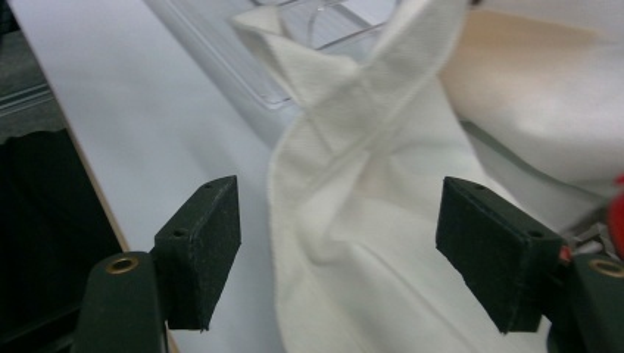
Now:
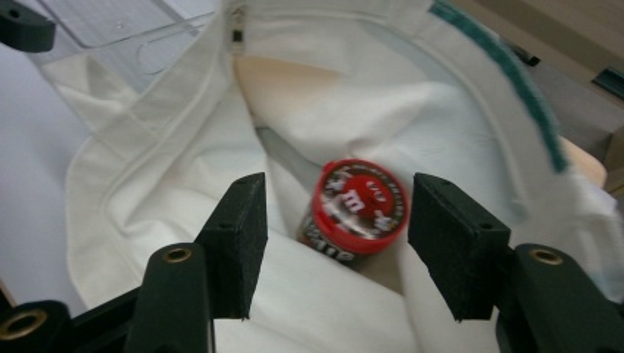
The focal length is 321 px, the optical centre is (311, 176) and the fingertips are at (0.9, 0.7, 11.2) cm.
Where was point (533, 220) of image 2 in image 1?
out of view
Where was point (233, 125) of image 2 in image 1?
[435, 115]
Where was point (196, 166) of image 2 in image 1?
[390, 169]
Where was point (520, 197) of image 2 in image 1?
out of view
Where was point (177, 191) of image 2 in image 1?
[370, 203]
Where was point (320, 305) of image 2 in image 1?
out of view
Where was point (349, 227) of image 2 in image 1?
out of view
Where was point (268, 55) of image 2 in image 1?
[507, 9]
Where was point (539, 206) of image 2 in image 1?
out of view
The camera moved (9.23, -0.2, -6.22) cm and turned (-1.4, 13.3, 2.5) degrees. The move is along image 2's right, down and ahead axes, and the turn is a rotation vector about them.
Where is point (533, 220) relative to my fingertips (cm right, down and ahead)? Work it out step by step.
Match in image 1: out of view, so can't triangulate
Estimated depth ≈ 15.1 cm
Right of the camera ≈ 10.6 cm
Down from the camera ≈ 2.1 cm
Offset = (right, down, depth) - fingertips = (10.6, 2.1, 15.1) - (0.9, 0.7, 11.2) = (9.7, 1.4, 3.9) cm
Would the fingertips close on that exact spot? no
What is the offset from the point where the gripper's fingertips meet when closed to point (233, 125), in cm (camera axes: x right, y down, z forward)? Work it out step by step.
Match in image 1: (435, 115)
Lens distortion: small
Without the rotation = (435, 115) rotated by (1.4, -13.3, -2.5) degrees = (353, 107)
Disparity in x = 353 - 233 = 120 px
Pixels from centre = 353 - 311 = 42 px
Depth = (focal length · move right - pixels from centre · move ahead) / disparity = (321 · 9.23 - 42 · (-6.22)) / 120 = (2962.83 - (-261.24)) / 120 = 3224.07 / 120 = 26.9 cm
Right of the camera = (x - centre x) · depth / focal length = (233 - 311) · 26.9 / 321 = -6.5 cm
Down from the camera = (y - centre y) · depth / focal length = (125 - 176) · 26.9 / 321 = -4.3 cm
Offset = (right, down, depth) - fingertips = (-6.5, -4.3, 26.9) - (0.9, 0.7, 11.2) = (-7.4, -5.0, 15.7) cm
Would the fingertips close on that exact spot? no
